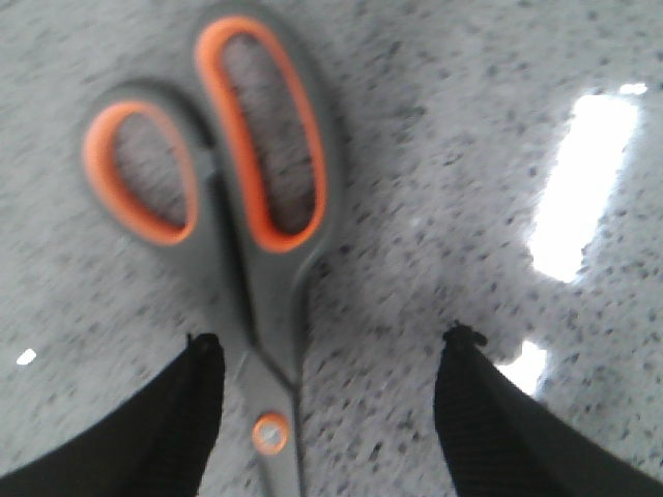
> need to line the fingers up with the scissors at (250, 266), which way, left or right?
left
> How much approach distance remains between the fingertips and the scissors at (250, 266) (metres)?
0.037
